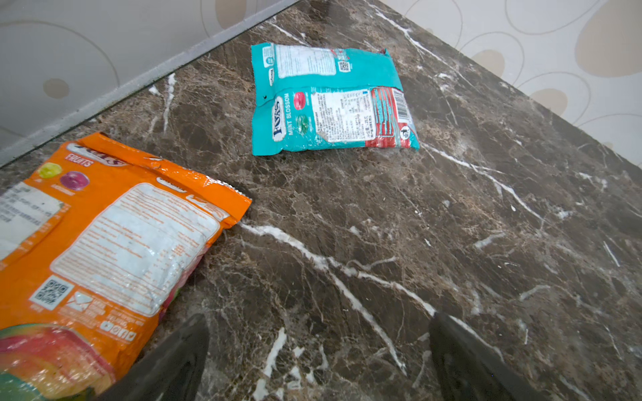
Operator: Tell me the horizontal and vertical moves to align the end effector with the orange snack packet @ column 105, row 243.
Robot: Left by 0.118m and up by 0.012m
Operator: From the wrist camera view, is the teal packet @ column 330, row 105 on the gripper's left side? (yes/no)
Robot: No
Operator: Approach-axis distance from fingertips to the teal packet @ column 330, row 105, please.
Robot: 0.169m
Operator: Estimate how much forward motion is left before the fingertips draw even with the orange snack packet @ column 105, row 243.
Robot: 0.039m
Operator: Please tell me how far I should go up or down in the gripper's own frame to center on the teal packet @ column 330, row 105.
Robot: Up by 0.066m
